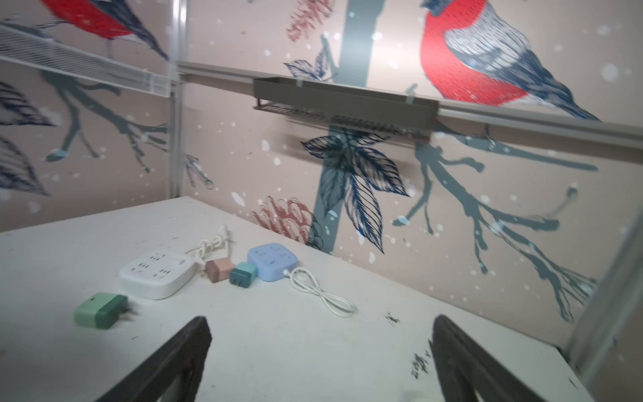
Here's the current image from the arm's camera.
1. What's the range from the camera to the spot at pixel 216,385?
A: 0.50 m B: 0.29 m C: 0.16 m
B
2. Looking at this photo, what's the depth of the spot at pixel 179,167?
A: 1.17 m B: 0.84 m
B
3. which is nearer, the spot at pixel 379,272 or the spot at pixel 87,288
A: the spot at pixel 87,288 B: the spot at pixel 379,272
A
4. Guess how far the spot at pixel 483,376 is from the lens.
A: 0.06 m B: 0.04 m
A
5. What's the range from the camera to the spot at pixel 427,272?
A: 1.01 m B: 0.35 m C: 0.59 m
C
